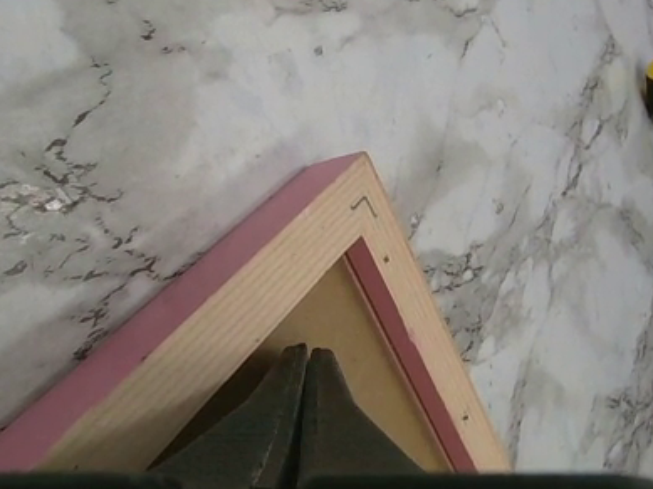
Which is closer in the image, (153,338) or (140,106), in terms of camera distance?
(153,338)

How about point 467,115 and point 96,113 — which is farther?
point 467,115

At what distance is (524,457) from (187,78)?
0.636 feet

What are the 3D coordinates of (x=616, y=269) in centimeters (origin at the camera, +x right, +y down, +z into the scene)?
(15.4, 1.3, 34.5)

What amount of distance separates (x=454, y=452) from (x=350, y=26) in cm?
12.9

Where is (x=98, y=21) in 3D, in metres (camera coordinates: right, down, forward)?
(-0.046, -0.045, 0.136)

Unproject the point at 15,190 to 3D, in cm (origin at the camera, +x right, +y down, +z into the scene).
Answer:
(-5.6, -1.0, 12.1)

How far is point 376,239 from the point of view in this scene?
163mm

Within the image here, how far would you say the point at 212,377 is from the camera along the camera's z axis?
123mm

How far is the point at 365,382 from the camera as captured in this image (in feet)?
0.56

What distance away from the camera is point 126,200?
13.7cm

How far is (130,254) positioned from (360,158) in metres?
0.06

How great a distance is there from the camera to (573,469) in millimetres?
287

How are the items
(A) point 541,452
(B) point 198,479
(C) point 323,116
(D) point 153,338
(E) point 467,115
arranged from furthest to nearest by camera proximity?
(A) point 541,452 > (E) point 467,115 > (C) point 323,116 > (D) point 153,338 > (B) point 198,479

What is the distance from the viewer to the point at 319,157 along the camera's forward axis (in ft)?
0.60

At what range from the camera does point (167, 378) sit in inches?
4.58

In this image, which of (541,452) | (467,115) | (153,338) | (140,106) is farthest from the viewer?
(541,452)

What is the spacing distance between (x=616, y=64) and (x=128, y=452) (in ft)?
1.16

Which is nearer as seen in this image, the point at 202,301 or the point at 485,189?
the point at 202,301

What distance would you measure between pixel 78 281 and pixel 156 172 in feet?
0.10

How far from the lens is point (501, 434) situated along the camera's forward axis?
24.2 centimetres

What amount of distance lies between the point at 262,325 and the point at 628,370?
0.924ft

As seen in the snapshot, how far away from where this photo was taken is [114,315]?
0.434ft
